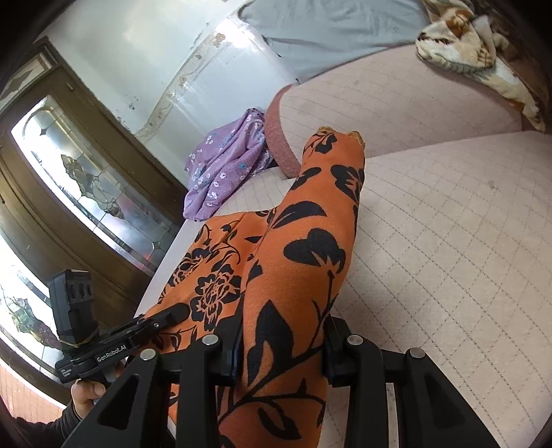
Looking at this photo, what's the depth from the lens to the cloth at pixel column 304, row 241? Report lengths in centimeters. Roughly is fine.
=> 9
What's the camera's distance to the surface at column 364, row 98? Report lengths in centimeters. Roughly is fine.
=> 33
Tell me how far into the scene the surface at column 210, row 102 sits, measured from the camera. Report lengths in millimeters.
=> 757
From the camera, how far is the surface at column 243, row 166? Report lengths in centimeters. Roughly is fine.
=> 61
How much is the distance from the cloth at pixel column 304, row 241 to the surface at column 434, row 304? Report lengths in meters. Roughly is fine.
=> 0.19
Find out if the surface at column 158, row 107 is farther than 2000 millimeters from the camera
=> no
